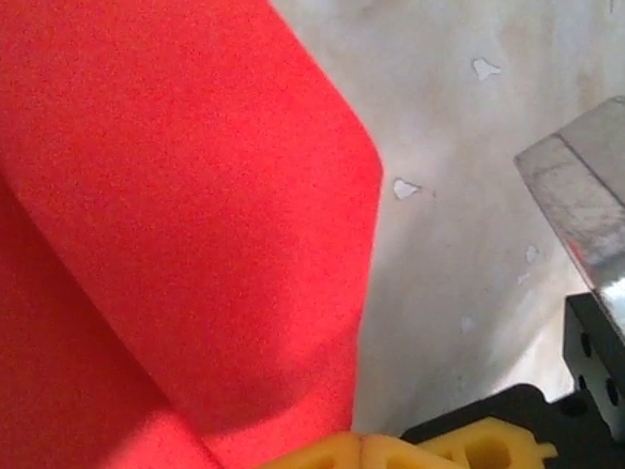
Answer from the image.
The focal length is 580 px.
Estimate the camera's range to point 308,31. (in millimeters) 123 mm
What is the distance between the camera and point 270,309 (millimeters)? 109 mm
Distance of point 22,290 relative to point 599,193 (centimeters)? 8.8 cm
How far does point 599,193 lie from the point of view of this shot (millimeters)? 84 mm
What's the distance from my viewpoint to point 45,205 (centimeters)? 8.6 cm
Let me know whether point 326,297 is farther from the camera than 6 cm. yes
